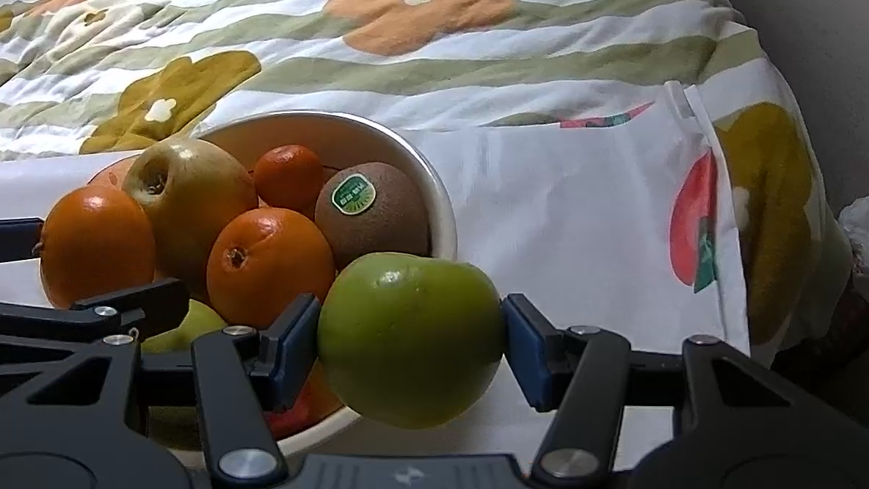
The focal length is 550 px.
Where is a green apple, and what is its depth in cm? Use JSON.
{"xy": [409, 332], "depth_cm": 11.9}
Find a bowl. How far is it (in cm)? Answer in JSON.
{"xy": [340, 139], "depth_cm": 29.8}
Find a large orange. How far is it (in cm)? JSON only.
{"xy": [271, 255], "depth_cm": 21.6}
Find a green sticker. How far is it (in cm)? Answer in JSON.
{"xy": [352, 196], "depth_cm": 24.2}
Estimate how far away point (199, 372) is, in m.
0.082
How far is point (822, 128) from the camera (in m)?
0.696
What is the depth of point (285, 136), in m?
0.311
